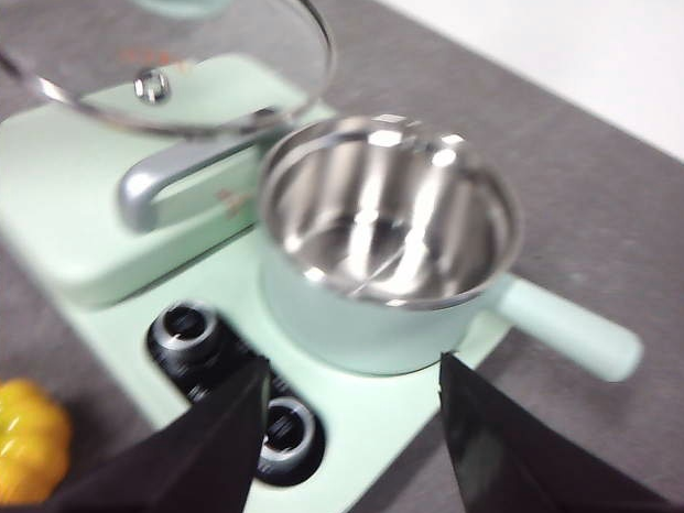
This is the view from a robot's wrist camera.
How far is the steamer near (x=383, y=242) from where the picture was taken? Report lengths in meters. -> 0.37 meters.
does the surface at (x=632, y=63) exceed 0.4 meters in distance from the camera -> Yes.
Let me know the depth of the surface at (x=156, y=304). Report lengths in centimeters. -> 32 centimeters.
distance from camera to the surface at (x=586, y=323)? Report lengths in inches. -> 11 inches.
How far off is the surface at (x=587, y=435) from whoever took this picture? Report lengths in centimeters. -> 37 centimeters.
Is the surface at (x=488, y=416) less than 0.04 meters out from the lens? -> No.
